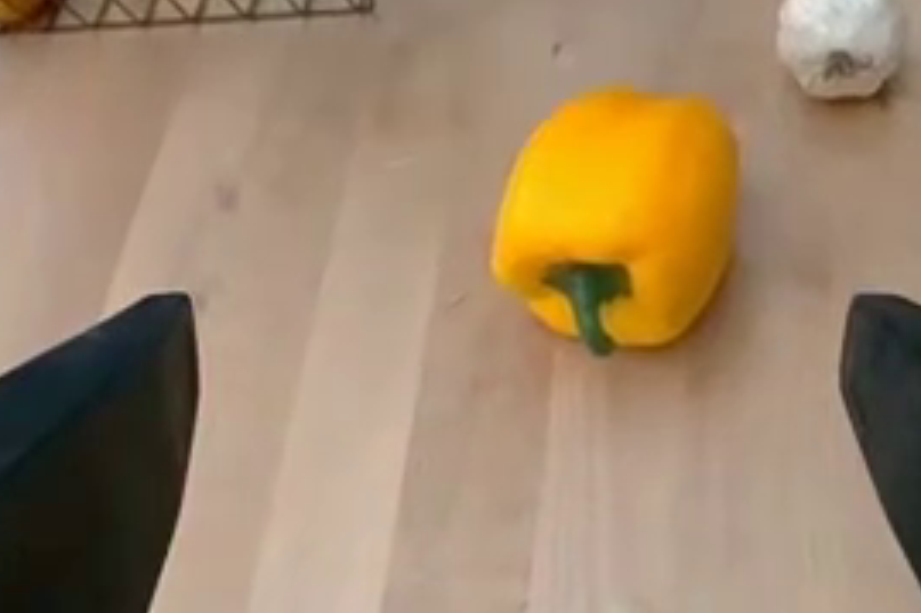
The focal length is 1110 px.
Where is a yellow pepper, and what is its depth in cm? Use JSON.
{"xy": [621, 214], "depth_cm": 33.7}
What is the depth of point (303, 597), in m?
0.365
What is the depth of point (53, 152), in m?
0.518
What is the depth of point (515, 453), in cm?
37.4
